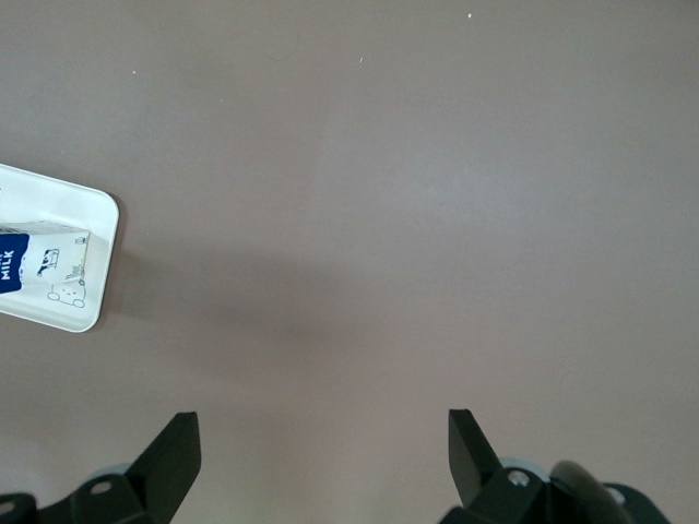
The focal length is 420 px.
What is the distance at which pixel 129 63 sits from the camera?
60.2 centimetres

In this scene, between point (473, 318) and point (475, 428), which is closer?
point (475, 428)

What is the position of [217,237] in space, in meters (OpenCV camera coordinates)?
(-0.197, -0.039, 0.621)

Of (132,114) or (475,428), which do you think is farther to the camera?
(132,114)

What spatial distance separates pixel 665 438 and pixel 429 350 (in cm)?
36.9

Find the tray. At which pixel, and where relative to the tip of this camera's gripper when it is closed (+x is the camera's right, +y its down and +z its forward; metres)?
[96, 273], offset (-0.375, -0.045, 0.469)

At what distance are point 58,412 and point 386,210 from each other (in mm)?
607

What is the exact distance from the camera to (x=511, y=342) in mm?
612

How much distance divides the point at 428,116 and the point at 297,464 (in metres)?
0.554

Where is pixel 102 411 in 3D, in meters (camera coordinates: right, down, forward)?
(-0.395, 0.233, 0.662)

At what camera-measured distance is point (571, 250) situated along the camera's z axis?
0.593 m

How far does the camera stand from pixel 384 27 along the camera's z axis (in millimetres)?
576

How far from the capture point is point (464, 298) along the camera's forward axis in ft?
1.998

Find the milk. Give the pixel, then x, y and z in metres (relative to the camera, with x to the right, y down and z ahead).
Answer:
[33, 268], at (-0.417, 0.006, 0.548)

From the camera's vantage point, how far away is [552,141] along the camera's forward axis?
0.579 m

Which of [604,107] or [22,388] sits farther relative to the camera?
[22,388]

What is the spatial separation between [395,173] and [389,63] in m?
0.150

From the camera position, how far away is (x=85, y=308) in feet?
2.098

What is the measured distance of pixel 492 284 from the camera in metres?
0.605
